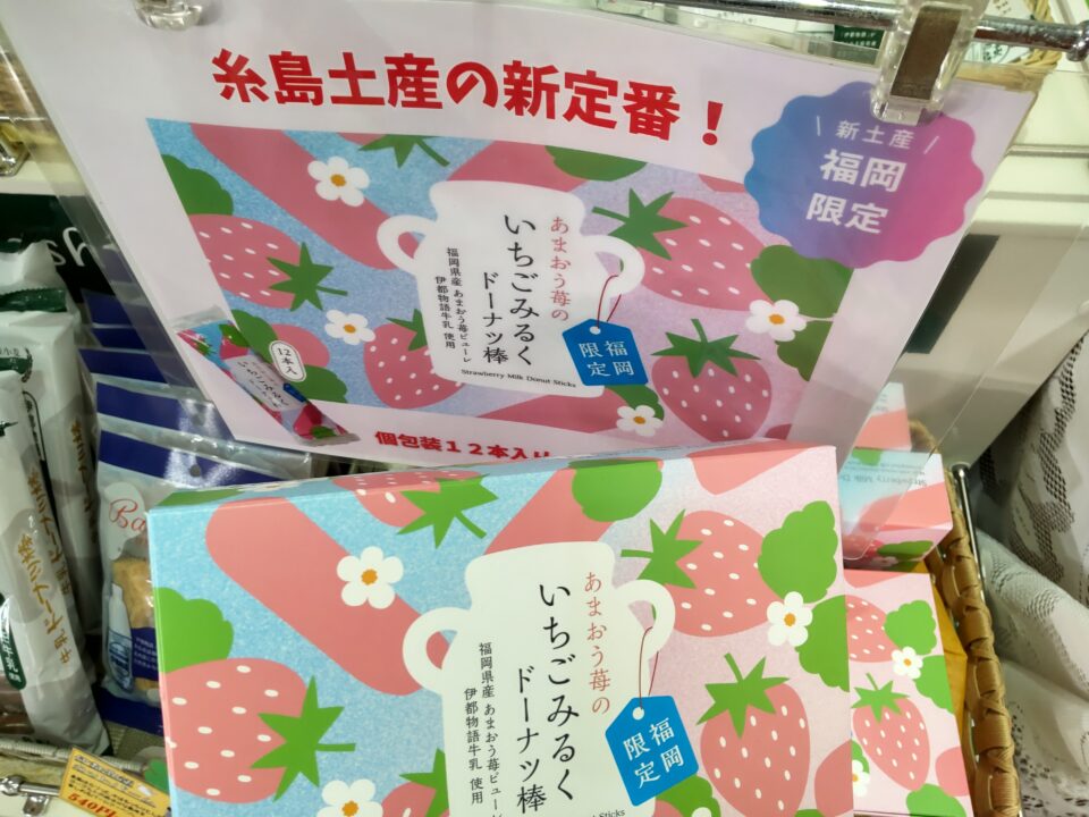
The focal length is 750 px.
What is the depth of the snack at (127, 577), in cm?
45.6
